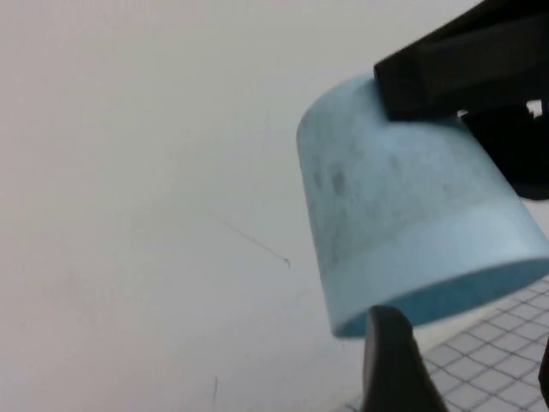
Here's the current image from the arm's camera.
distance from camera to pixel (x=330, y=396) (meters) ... 0.626
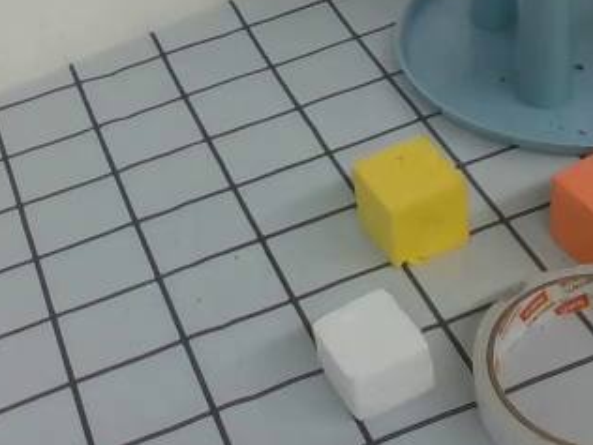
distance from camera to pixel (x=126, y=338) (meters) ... 0.469
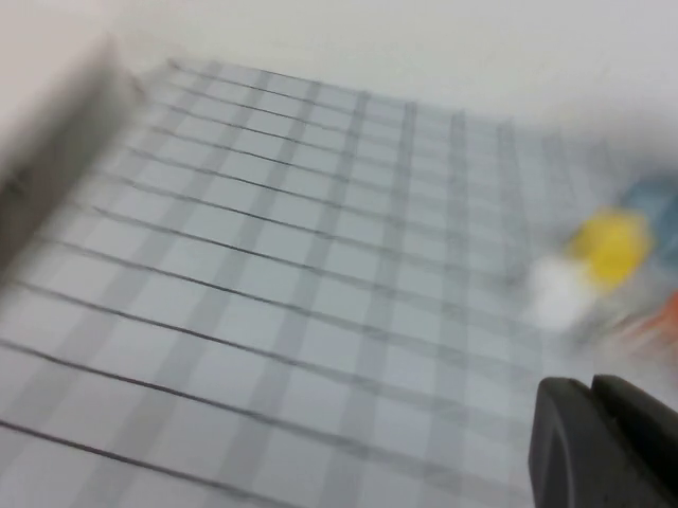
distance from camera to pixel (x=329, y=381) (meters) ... 0.338
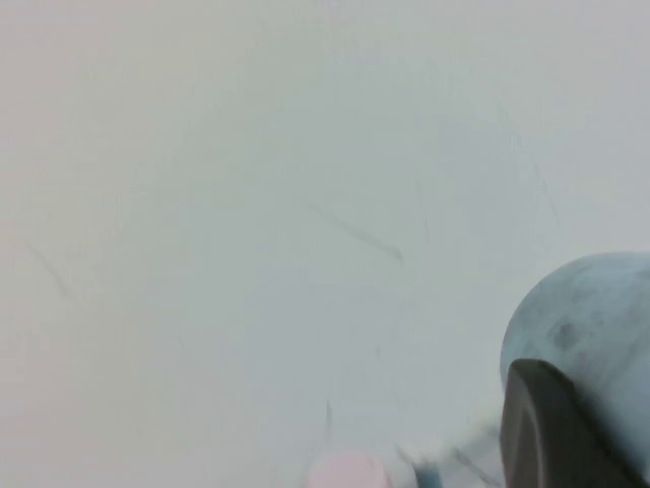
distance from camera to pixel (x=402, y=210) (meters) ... 0.444
